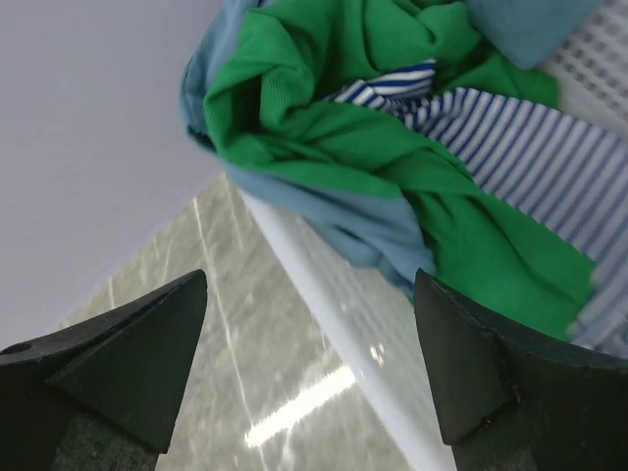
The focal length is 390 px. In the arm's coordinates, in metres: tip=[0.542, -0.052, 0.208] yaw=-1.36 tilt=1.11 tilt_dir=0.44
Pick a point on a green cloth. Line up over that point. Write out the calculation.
Green cloth: at (369, 31)
Going straight down, the gripper lands at: (397, 292)
Offset right in the picture ~ 0.005 m (measured parallel to the ground, though from here the point appears left of the landing spot)
Offset up in the picture ~ 0.159 m
Picture right, in the arm's axes = (cos(yaw), sin(yaw)) = (cos(-1.36), sin(-1.36)) = (0.209, -0.978)
Picture up, in the arm's axes = (-sin(yaw), cos(yaw)) = (0.978, 0.209)
Move = offset right * picture right + offset up * picture up = 0.005 * (0.209, -0.978) + 0.159 * (0.978, 0.209) = (0.157, 0.028) m
Target = tip + move = (0.542, -0.052) + (0.157, 0.028) = (0.699, -0.024) m
Distance to move = sqrt(0.157**2 + 0.028**2) = 0.159 m
Already lined up (within 0.02 m)? 0.159 >= 0.02, so no
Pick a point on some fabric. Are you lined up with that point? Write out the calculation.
Fabric: at (556, 167)
Going straight down, the gripper lands at: (397, 292)
Offset right in the picture ~ 0.110 m
Offset up in the picture ~ 0.085 m
Picture right, in the arm's axes = (cos(yaw), sin(yaw)) = (cos(-1.36), sin(-1.36)) = (0.209, -0.978)
Picture up, in the arm's axes = (-sin(yaw), cos(yaw)) = (0.978, 0.209)
Move = offset right * picture right + offset up * picture up = 0.110 * (0.209, -0.978) + 0.085 * (0.978, 0.209) = (0.106, -0.090) m
Target = tip + move = (0.542, -0.052) + (0.106, -0.090) = (0.648, -0.142) m
Distance to move = sqrt(0.106**2 + (-0.090)**2) = 0.139 m
Lined up (within 0.02 m)? 0.139 >= 0.02, so no
